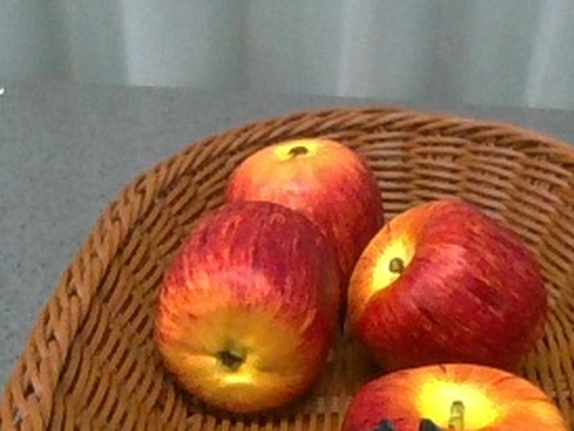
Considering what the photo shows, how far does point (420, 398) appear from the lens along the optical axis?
22.1 cm

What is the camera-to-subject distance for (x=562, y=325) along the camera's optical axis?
351 millimetres

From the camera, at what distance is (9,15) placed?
0.645 m

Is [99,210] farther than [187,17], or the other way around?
[187,17]

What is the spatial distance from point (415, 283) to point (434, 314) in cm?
1.2

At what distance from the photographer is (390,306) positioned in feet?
0.927

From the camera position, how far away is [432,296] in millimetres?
275

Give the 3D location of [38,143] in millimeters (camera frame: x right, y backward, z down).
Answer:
(-160, -547, -46)

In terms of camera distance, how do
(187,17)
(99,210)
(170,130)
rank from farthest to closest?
(187,17) > (170,130) > (99,210)

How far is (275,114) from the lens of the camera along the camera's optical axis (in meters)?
0.608

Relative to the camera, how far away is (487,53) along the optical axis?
2.082 feet

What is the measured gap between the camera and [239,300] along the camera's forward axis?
27.2cm

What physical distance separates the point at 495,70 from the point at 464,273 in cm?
39.7

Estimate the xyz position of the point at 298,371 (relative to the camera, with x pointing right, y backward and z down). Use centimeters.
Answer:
(0.4, -28.4, 5.3)

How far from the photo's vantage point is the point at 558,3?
1.927 ft

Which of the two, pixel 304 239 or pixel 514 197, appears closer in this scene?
pixel 304 239

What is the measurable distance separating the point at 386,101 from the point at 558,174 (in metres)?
0.270

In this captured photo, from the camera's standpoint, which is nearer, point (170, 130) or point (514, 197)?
point (514, 197)

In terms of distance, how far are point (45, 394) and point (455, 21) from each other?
48.1 cm

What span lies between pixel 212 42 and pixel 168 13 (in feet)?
0.131

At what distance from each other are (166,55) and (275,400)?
0.402m

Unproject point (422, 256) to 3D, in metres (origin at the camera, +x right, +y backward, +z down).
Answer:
(0.046, -0.283, 0.014)

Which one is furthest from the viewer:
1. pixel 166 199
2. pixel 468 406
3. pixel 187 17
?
pixel 187 17
